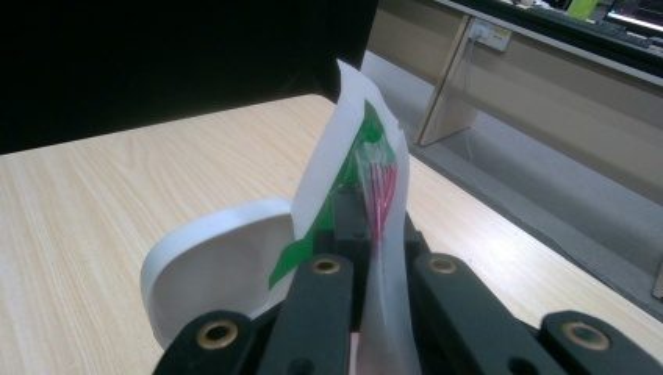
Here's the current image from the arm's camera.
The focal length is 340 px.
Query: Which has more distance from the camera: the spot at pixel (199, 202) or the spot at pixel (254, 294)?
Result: the spot at pixel (199, 202)
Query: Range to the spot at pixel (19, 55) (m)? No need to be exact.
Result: about 0.66 m
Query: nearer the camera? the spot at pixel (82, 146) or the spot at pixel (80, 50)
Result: the spot at pixel (82, 146)
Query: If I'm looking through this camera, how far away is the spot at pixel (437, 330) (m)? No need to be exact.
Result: about 0.06 m
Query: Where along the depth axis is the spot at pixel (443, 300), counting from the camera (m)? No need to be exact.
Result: about 0.06 m
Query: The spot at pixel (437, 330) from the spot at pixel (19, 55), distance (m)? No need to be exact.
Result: about 0.92 m
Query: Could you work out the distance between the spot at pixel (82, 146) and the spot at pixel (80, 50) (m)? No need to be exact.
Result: about 0.47 m
